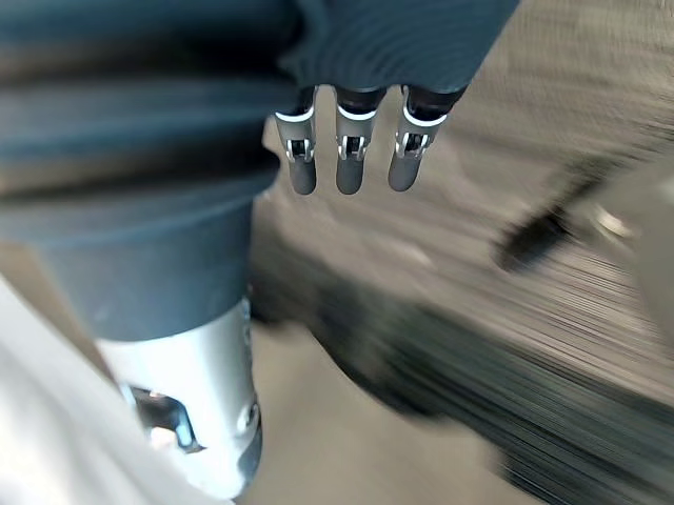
Operator: Estimate depth: the spot at (242, 209).
(a) 6.8 centimeters (b) 26.0 centimeters (c) 3.5 centimeters (d) 13.3 centimeters
Robot: a
Operator: Estimate depth: the spot at (665, 87).
(a) 42.3 centimeters (b) 101.7 centimeters (c) 65.5 centimeters
Robot: a
Operator: Estimate depth: the spot at (216, 392).
(a) 14.3 centimeters (b) 23.5 centimeters (c) 8.7 centimeters (d) 5.3 centimeters
Robot: c
Operator: Estimate depth: the spot at (442, 159).
(a) 57.3 centimeters (b) 34.0 centimeters
Robot: a
Operator: Estimate depth: the spot at (549, 340).
(a) 103.4 centimeters (b) 52.4 centimeters (c) 26.5 centimeters
Robot: b
